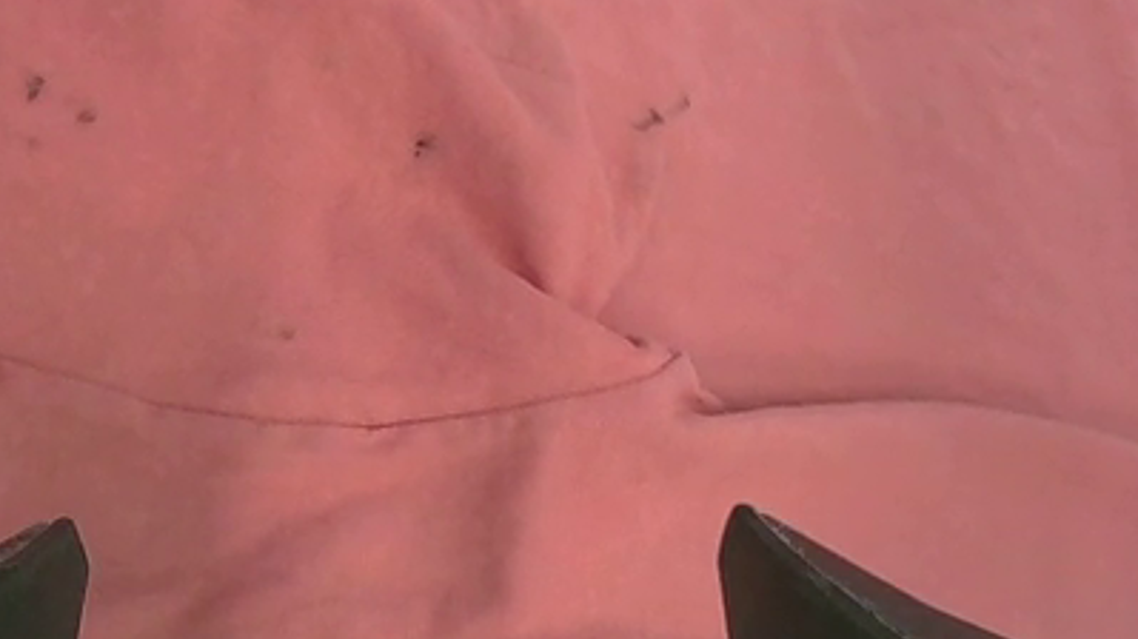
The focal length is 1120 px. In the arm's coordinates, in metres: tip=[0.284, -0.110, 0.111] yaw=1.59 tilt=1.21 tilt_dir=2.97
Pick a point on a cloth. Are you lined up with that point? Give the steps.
Cloth: at (377, 169)
Going straight down, the gripper lands at: (184, 617)
Error right in the picture ≈ 0.041 m
Error up in the picture ≈ 0.112 m
Picture right, in the arm's axes = (cos(yaw), sin(yaw)) = (cos(1.59), sin(1.59)) = (-0.019, 1.000)
Picture up, in the arm's axes = (-sin(yaw), cos(yaw)) = (-1.000, -0.019)
Move = error right × picture right + error up × picture up = 0.041 × (-0.019, 1.000) + 0.112 × (-1.000, -0.019) = (-0.113, 0.039) m
Goal = tip + move = (0.284, -0.110) + (-0.113, 0.039) = (0.171, -0.071) m
Distance to move = √((-0.113)² + 0.039²) = 0.120 m
Lined up (within 0.02 m)? 0.120 ≥ 0.02, so no
